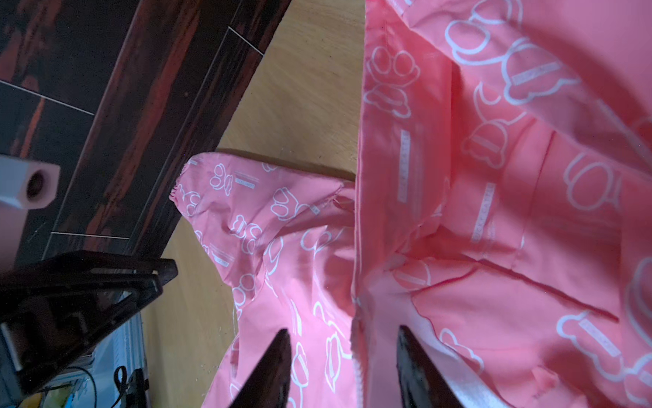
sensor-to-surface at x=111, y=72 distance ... 376mm
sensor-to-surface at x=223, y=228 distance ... 356mm
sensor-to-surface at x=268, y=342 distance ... 257mm
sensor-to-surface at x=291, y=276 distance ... 220mm
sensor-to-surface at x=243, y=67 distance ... 454mm
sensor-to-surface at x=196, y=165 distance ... 426mm
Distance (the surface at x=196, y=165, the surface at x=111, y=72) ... 166mm
